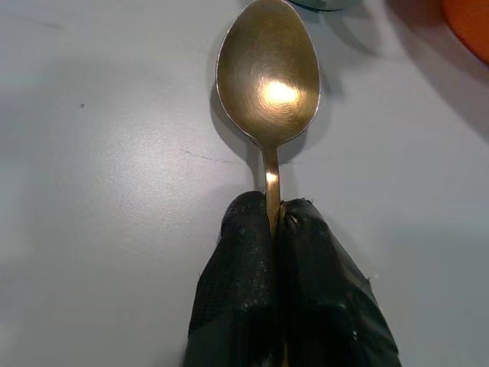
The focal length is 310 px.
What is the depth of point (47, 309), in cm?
9.0
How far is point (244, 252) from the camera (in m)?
0.07
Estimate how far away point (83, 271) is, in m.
0.09
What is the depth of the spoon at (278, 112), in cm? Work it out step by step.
True size ~ 3.2 cm
Edge pixels: (239, 128), (319, 97)
Apparent size = sqrt((319 - 239)**2 + (128 - 97)**2) = 86 px
Distance from the camera = focal length * true size / apparent size = 310 * 3.2 / 86 = 11.5 cm
